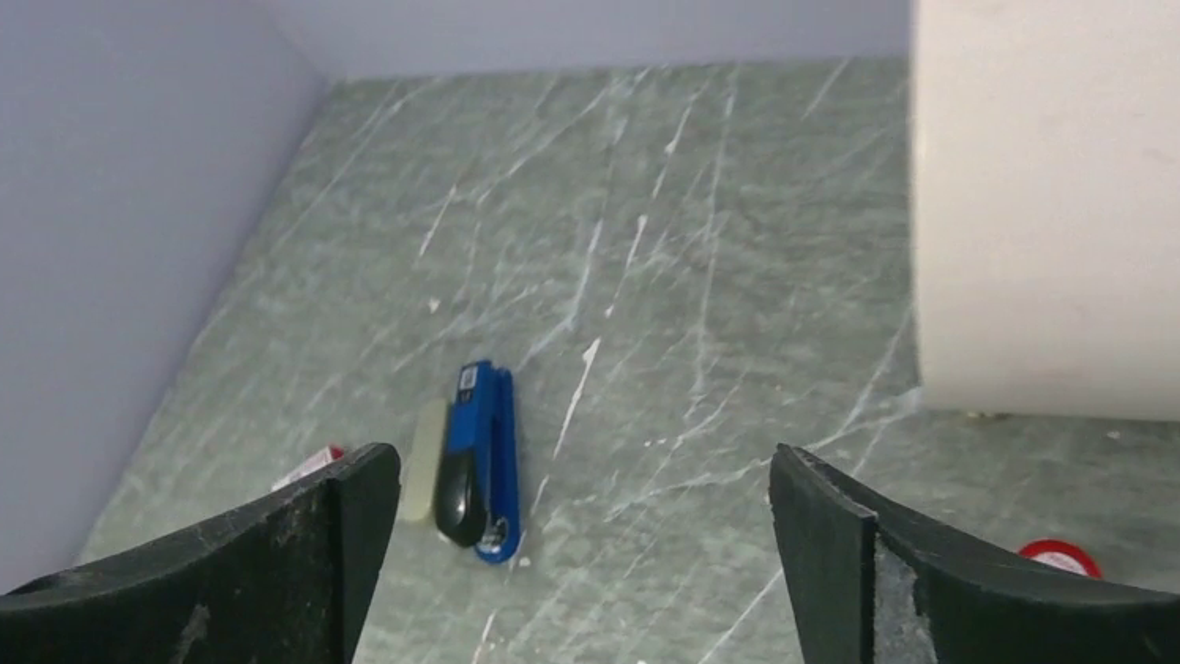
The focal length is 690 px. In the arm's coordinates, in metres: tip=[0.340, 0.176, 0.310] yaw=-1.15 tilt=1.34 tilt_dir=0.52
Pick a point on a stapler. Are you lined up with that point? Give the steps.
Stapler: at (477, 497)
Spot straight below the gripper: (805, 616)
Gap right in the picture: about -0.202 m
Gap up in the picture: about 0.080 m
Picture right, in the arm's axes = (cos(yaw), sin(yaw)) = (cos(-1.15), sin(-1.15)) = (0.408, -0.913)
Picture up, in the arm's axes = (-sin(yaw), cos(yaw)) = (0.913, 0.408)
Move = gap right * picture right + gap up * picture up = -0.202 * (0.408, -0.913) + 0.080 * (0.913, 0.408) = (-0.009, 0.217) m
Goal = tip + move = (0.340, 0.176) + (-0.009, 0.217) = (0.331, 0.393) m
Distance to move = sqrt((-0.009)^2 + 0.217^2) = 0.217 m
Lined up (within 0.02 m)? 0.217 >= 0.02, so no
